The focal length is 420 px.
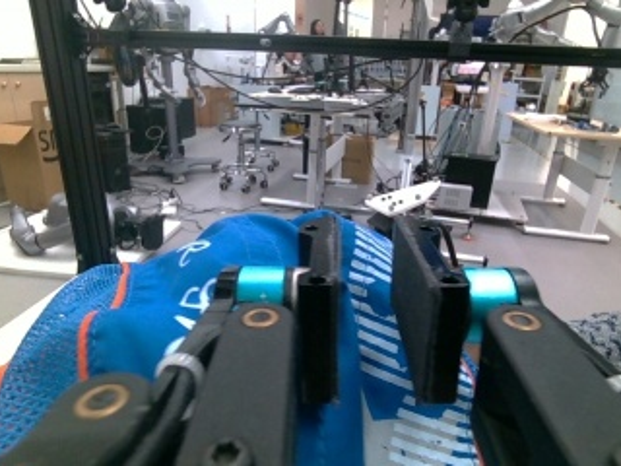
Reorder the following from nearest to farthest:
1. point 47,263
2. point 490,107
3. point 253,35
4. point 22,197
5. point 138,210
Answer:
point 253,35, point 47,263, point 138,210, point 22,197, point 490,107

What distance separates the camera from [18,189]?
263.6 centimetres

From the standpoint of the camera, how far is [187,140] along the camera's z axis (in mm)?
4547

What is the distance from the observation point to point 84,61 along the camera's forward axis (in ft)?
3.864

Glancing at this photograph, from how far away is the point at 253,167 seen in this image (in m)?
3.541

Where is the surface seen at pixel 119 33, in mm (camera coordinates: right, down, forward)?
(-492, -512, 1093)

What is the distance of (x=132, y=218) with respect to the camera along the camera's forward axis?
2157 mm

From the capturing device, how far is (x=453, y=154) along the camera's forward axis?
2.771 metres

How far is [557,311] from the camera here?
1.742 metres

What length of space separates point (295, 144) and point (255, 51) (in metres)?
3.837

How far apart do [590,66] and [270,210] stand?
2183 millimetres

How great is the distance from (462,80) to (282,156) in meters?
1.891

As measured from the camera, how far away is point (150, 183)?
3.318m

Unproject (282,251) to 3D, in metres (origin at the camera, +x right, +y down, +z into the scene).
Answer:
(-0.011, 0.007, 0.162)

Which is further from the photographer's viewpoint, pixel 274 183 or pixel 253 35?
pixel 274 183

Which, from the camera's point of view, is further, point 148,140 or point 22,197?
point 148,140

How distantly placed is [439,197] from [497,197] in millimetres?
747
